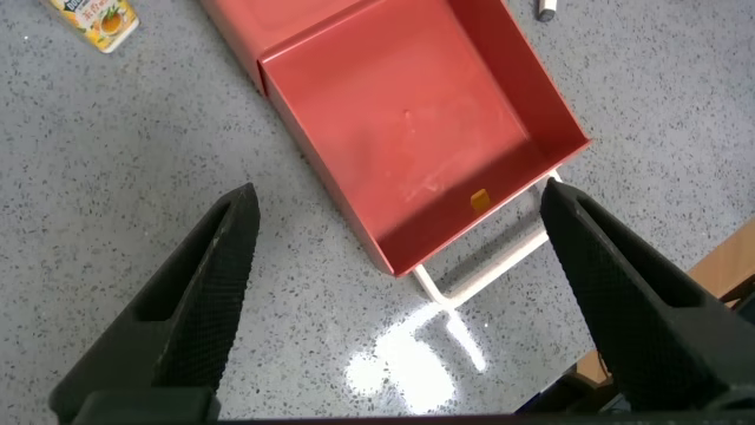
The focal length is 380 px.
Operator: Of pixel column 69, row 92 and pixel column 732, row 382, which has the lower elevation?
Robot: pixel column 69, row 92
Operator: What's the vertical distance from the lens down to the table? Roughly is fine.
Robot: 32 cm
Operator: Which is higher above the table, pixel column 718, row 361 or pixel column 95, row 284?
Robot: pixel column 718, row 361
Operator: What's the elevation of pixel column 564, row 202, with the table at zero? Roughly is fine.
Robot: 22 cm
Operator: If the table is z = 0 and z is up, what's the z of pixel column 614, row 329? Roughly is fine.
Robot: 24 cm
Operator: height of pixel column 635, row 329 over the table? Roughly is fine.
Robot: 25 cm
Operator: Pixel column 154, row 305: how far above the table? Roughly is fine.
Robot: 23 cm
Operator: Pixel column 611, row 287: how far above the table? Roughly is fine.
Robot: 24 cm
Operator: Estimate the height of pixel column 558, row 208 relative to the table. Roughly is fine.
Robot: 22 cm
